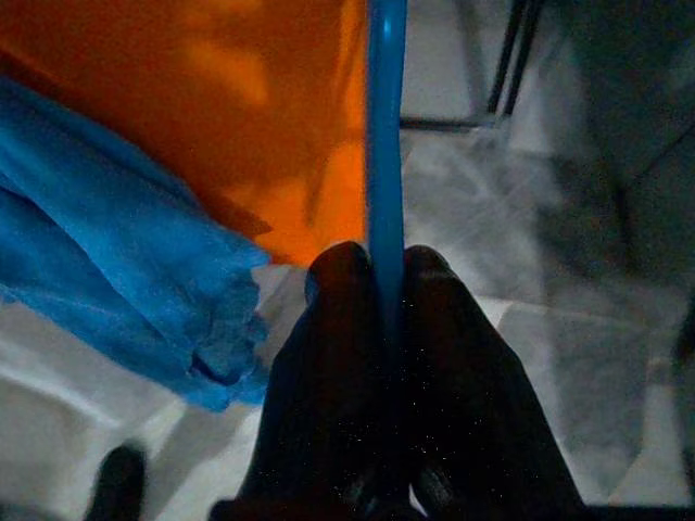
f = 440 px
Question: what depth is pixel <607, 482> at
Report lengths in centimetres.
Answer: Pixel <607, 482> sits about 59.6 cm away.

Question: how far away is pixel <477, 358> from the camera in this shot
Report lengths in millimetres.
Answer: Somewhere near 62 mm.

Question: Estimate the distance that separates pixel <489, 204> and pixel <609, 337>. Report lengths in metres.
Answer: Approximately 0.280 m.

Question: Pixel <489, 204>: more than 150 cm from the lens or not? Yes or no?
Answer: No.

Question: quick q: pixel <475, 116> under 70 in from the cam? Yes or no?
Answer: Yes.

